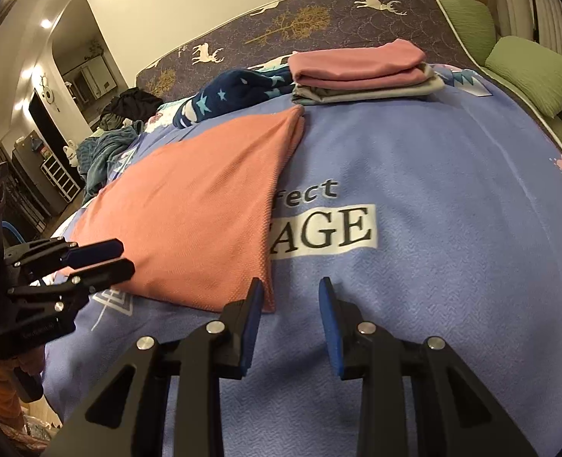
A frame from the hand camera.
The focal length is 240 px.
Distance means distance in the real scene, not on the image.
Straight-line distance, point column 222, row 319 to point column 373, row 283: 8 centimetres.
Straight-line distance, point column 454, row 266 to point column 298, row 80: 27 centimetres.
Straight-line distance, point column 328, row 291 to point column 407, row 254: 5 centimetres.
